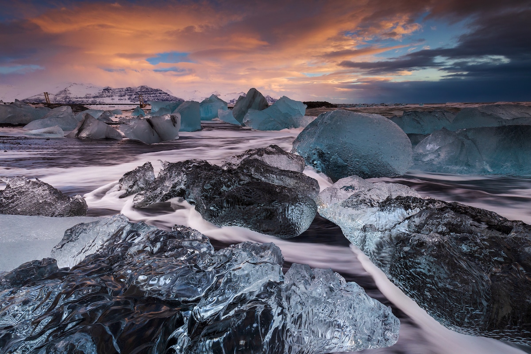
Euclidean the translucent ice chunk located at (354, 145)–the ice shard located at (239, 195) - 1.57 metres.
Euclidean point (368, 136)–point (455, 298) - 2.07 metres.
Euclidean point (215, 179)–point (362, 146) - 1.54 metres.
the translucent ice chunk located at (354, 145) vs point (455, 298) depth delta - 1.91 metres.
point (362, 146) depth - 3.14 metres.
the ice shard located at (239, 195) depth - 1.96 metres.
